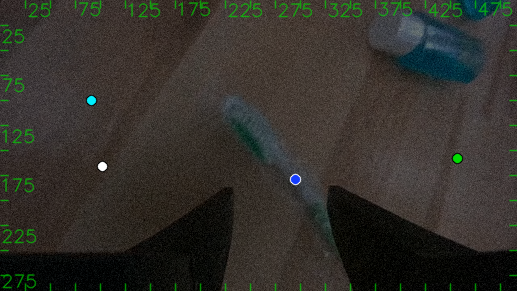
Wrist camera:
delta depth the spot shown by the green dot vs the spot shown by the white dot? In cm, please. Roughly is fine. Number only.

10

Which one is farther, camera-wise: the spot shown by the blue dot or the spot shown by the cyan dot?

spot shown by the blue dot

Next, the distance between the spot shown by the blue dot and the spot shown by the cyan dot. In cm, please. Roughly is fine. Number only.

9

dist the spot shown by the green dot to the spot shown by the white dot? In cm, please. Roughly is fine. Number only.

23

